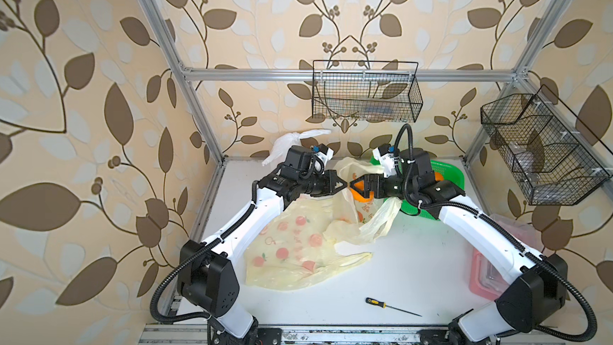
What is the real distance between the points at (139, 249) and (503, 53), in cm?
131.0
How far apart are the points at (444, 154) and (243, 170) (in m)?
0.957
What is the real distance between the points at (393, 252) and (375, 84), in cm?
61.0
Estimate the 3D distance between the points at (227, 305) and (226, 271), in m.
0.089
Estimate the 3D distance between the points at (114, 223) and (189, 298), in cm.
37.5
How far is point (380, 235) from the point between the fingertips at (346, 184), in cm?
18.0
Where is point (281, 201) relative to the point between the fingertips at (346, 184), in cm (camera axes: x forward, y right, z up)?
-21.7, -15.8, -3.7
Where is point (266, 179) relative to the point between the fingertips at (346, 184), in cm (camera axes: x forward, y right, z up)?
-19.1, -19.6, 1.2
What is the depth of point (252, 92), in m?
1.006
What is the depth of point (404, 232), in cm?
98.6
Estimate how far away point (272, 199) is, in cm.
55.6
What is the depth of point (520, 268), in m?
0.434
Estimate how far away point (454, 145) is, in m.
1.207
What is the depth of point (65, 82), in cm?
54.6
